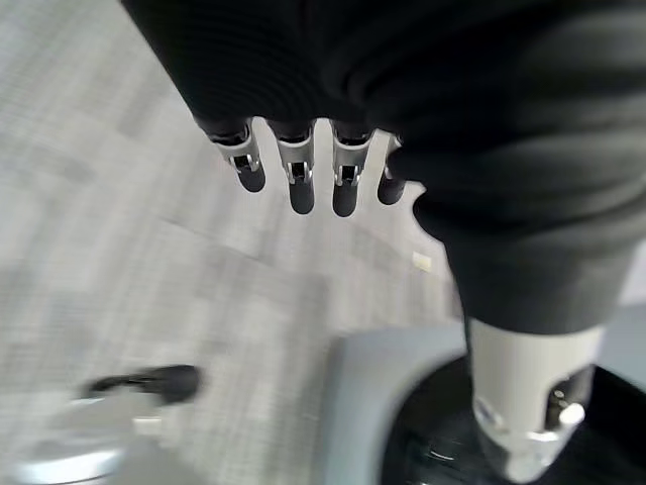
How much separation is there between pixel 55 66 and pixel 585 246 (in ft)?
2.674

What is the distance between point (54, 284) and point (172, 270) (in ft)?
0.552

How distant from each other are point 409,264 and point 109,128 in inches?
32.50

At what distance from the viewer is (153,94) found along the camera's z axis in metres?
0.656

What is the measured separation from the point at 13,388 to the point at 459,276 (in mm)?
605

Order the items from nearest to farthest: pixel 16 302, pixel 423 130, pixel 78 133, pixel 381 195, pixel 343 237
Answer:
pixel 423 130 → pixel 381 195 → pixel 16 302 → pixel 78 133 → pixel 343 237

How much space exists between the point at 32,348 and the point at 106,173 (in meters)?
0.307

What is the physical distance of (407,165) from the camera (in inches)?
2.83

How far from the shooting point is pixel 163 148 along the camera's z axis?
638mm

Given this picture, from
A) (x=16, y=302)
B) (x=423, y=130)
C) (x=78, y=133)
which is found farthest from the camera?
(x=78, y=133)

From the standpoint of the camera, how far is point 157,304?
566mm

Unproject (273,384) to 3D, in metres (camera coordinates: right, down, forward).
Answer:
(-0.118, 0.256, 0.656)

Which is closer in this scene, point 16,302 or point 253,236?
point 16,302

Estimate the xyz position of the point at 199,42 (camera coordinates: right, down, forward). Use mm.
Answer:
(-29, -48, 70)

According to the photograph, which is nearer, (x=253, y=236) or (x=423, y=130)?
(x=423, y=130)

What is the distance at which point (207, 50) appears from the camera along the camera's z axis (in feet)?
0.235

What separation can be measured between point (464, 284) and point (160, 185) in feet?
2.177

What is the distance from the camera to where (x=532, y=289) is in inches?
3.02

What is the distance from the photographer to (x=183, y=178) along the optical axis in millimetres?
646

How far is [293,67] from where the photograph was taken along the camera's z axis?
0.073 meters

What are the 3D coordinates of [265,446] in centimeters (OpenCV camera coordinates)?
(-12.5, 36.3, 62.2)

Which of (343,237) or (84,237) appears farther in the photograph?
(343,237)

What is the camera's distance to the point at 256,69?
75 millimetres
